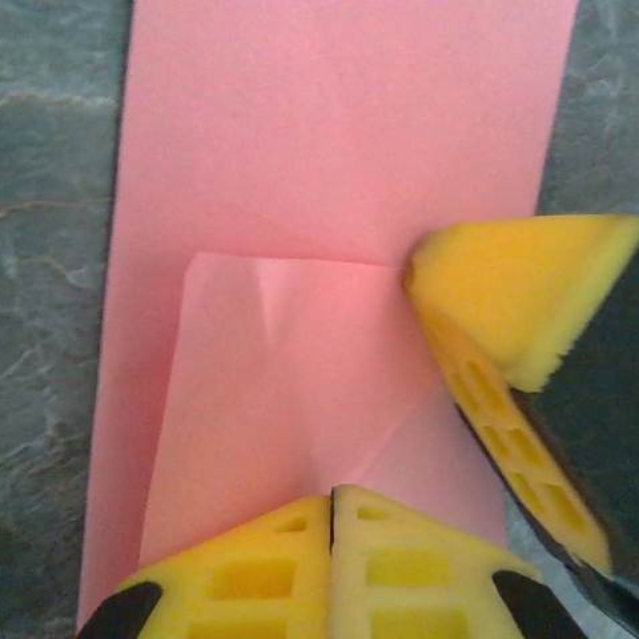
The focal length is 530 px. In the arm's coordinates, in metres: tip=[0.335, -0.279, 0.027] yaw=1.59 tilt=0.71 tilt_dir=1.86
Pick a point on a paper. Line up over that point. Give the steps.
Paper: pixel (342, 133)
Spot straight below the gripper: (306, 488)
Error right in the image ≈ 0.010 m
Error up in the image ≈ 0.066 m
Image right, in the arm's axes = (cos(yaw), sin(yaw)) = (cos(1.59), sin(1.59)) = (-0.019, 1.000)
Image up, in the arm's axes = (-sin(yaw), cos(yaw)) = (-1.000, -0.019)
Move = error right × image right + error up × image up = 0.010 × (-0.019, 1.000) + 0.066 × (-1.000, -0.019) = (-0.066, 0.009) m
Target = tip + move = (0.335, -0.279) + (-0.066, 0.009) = (0.269, -0.270) m
Distance to move = √((-0.066)² + 0.009²) = 0.067 m
Lined up already (within 0.02 m)? 0.067 ≥ 0.02, so no
